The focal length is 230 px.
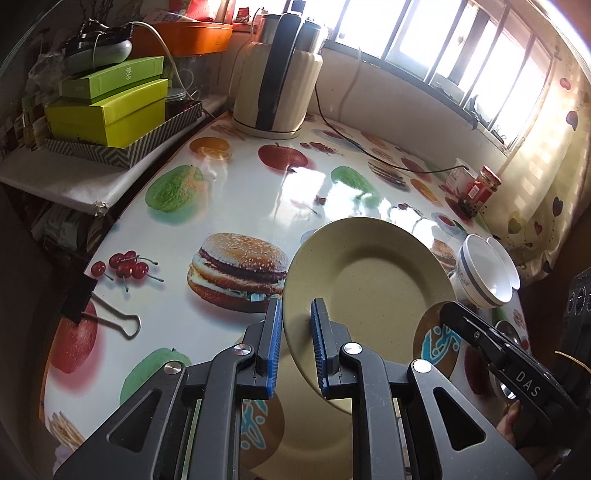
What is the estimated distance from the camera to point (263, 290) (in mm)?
204

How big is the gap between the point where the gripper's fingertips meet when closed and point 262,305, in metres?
0.072

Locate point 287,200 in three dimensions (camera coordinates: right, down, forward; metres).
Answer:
(-0.008, -0.059, 0.285)

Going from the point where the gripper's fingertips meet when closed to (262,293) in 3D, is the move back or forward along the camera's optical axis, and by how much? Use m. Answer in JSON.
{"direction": "forward", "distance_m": 0.071}

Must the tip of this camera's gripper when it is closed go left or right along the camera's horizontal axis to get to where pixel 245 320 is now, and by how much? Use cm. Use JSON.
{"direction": "left", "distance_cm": 4.1}

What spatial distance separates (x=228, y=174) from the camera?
11.32 inches

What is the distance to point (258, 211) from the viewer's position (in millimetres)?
261

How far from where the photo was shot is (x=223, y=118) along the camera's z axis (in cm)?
40.2

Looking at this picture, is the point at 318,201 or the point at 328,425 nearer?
the point at 328,425

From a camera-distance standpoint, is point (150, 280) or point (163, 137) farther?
point (163, 137)

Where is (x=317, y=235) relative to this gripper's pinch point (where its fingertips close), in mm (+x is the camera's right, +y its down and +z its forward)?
(16, -42, 18)

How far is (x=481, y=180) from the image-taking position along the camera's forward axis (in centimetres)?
38.8

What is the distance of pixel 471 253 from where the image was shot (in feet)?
0.790

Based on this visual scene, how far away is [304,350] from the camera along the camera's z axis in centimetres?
11.1

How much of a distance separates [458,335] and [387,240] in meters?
0.096

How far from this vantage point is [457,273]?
24.0 cm

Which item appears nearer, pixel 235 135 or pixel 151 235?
pixel 151 235

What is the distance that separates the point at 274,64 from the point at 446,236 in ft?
1.316

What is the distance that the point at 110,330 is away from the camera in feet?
0.451

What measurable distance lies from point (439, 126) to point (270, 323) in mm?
714

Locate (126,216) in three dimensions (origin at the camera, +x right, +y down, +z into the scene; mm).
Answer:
(-192, -35, 207)

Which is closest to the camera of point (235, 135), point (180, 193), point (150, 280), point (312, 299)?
point (312, 299)

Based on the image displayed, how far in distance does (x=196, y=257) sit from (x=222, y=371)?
0.529 feet

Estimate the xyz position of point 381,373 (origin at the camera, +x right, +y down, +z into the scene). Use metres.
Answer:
(0.029, 0.042, 0.062)

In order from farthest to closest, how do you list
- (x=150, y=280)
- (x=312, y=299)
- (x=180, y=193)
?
1. (x=180, y=193)
2. (x=150, y=280)
3. (x=312, y=299)

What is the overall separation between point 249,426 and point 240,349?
0.341 ft

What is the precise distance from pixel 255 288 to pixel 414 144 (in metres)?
0.642
